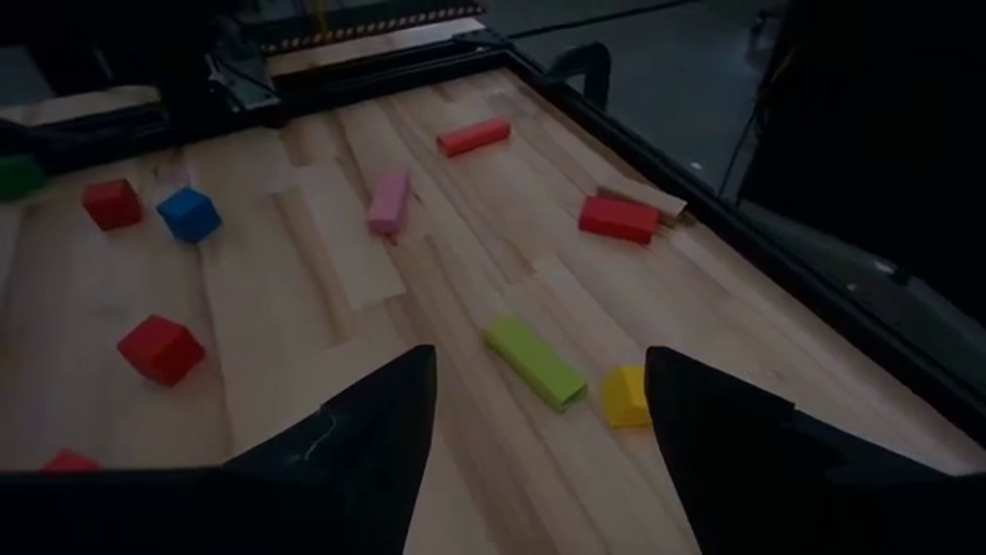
Q1. Which way should the wrist shift in the image, left or right, to go from hovering above the green block at 552,378 to hovering above the pink bar at 385,216?
A1. left

Q2. To have a horizontal scan of the image reach the pink bar at 385,216 only after the yellow block at 624,400, should it begin at the right or left edge?
A2. right

Q3. Supposing the image were spun a quarter turn twice, would the red bar at 487,131 lie to the right or left of the blue block at 190,215?
A3. left

Q4. Looking from the camera, where would a wedge on the blue block at 190,215 stop it from drifting sideways into the red bar at 487,131, left or right?
A4. right

